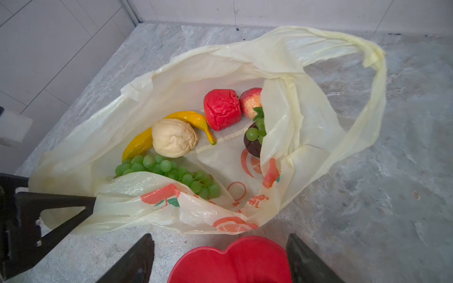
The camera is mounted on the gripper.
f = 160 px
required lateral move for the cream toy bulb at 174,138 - left
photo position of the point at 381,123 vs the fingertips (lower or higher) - higher
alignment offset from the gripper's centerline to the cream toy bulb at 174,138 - left by 0.082 m and down by 0.021 m
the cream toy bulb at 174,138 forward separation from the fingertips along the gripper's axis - 0.190 m
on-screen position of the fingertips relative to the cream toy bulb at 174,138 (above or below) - below
